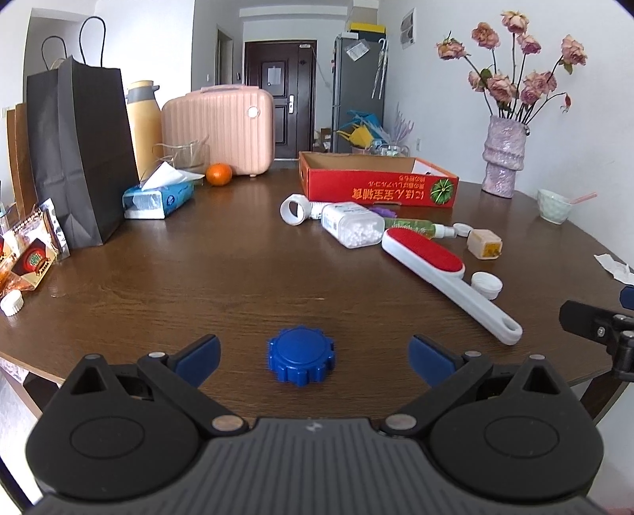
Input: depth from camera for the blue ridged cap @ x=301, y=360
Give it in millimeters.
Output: 212 millimeters.
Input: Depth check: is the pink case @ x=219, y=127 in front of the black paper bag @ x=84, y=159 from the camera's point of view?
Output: Nope.
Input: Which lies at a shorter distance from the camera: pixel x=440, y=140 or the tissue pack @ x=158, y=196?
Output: The tissue pack @ x=158, y=196.
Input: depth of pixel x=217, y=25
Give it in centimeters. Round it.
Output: 261 centimeters.
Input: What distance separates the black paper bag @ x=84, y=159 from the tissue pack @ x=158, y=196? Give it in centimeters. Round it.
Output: 16 centimeters.
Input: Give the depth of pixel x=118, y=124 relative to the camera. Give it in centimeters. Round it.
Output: 46 centimeters.
